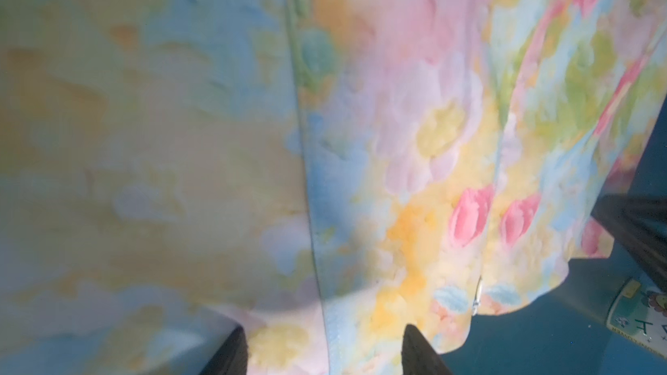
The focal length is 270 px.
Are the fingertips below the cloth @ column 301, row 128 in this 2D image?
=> yes
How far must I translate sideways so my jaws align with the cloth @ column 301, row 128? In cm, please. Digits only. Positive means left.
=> +0.7
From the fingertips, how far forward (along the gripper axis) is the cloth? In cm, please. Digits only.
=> 1.2
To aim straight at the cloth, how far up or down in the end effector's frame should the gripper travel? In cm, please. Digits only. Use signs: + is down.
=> -6.2
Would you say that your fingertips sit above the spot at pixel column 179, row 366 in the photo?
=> yes
